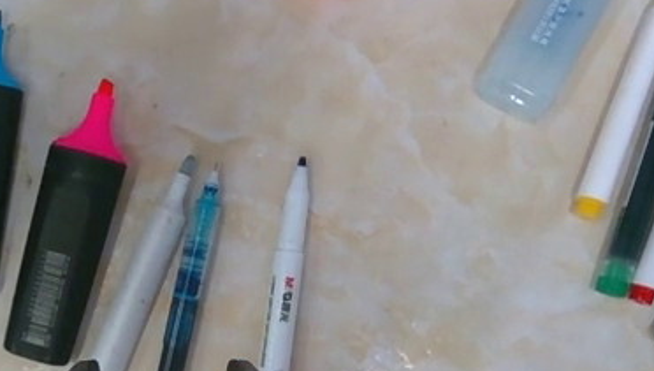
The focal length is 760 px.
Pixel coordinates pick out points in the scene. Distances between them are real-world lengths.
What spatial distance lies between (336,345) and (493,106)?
97mm

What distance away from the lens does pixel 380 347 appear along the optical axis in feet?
0.864

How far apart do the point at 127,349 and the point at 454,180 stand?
0.126m

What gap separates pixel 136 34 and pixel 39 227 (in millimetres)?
78

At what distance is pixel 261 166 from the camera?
0.880 feet

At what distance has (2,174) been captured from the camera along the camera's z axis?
0.822ft

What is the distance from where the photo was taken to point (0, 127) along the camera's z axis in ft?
0.818

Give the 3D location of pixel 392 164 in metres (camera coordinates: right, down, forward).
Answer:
(0.021, -0.007, 0.272)

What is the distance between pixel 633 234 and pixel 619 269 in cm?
1.2

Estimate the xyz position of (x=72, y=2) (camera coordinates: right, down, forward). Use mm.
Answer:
(-92, -66, 271)

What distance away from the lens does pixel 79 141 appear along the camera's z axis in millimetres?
251

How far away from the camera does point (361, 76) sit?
275mm

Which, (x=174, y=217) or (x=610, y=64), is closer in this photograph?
(x=174, y=217)

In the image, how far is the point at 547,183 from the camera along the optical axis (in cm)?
27.5

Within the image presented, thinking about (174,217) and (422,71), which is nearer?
(174,217)

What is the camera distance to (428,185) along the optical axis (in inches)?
10.71

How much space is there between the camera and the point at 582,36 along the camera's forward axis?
0.888ft

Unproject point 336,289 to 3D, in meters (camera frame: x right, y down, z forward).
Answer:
(0.003, 0.036, 0.265)

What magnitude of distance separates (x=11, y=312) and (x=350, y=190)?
12.5 cm
